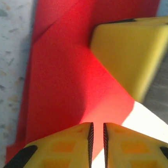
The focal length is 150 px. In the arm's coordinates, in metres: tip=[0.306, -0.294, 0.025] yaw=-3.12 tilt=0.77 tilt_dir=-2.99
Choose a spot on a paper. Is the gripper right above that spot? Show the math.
Paper: at (65, 82)
Spot straight below the gripper: (84, 119)
Gap right in the picture ≈ -0.012 m
Gap up in the picture ≈ 0.031 m
Picture right, in the arm's axes = (cos(yaw), sin(yaw)) = (cos(-3.12), sin(-3.12)) = (-1.000, -0.022)
Picture up, in the arm's axes = (-sin(yaw), cos(yaw)) = (0.022, -1.000)
Move = gap right × picture right + gap up × picture up = -0.012 × (-1.000, -0.022) + 0.031 × (0.022, -1.000) = (0.013, -0.031) m
New position = tip + move = (0.306, -0.294) + (0.013, -0.031) = (0.319, -0.325) m
Distance to move = √(0.013² + (-0.031)²) = 0.034 m
Lined up (within 0.02 m)? 0.034 ≥ 0.02, so no
